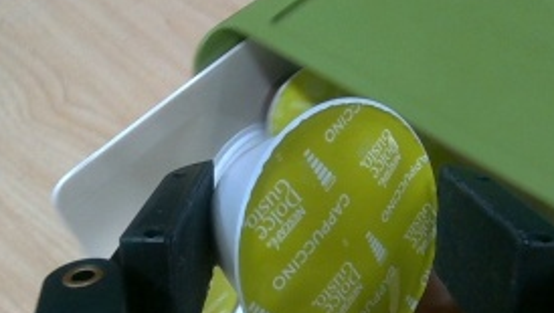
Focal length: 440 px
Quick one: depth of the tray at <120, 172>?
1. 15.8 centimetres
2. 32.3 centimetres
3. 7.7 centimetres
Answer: 1
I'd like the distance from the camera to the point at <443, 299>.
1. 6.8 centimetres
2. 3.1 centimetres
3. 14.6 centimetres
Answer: 3
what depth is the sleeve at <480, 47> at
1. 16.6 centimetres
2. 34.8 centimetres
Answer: 1
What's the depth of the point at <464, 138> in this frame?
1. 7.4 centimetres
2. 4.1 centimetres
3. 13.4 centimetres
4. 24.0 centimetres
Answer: 3
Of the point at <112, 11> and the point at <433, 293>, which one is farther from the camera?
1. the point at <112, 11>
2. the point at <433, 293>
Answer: 1
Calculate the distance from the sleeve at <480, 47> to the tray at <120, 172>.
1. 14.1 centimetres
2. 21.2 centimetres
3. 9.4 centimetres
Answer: 1
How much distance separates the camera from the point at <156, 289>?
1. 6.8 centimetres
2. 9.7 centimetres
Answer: 1
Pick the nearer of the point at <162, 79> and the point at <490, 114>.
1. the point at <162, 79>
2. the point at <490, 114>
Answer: 2
